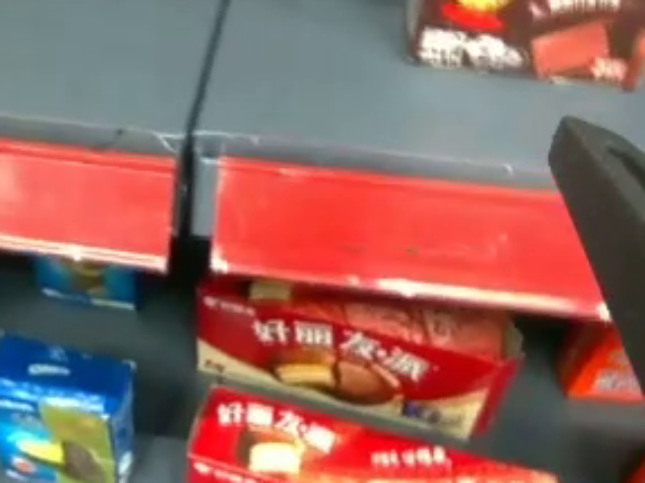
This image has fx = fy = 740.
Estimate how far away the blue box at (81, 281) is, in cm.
71.8
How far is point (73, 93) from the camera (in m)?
0.276
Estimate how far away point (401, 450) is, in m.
0.466
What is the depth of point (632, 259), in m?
0.099
